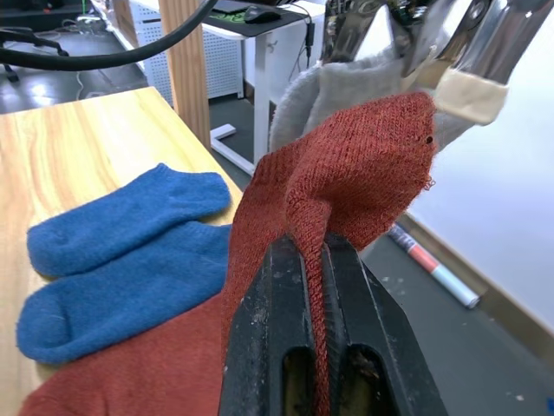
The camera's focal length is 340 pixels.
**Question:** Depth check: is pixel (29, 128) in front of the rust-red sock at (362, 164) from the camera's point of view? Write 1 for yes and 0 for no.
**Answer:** 0

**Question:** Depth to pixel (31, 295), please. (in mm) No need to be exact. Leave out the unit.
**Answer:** 238

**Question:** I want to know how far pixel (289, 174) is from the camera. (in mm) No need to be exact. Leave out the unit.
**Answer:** 114

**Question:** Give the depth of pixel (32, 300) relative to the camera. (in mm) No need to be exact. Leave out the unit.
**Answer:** 234

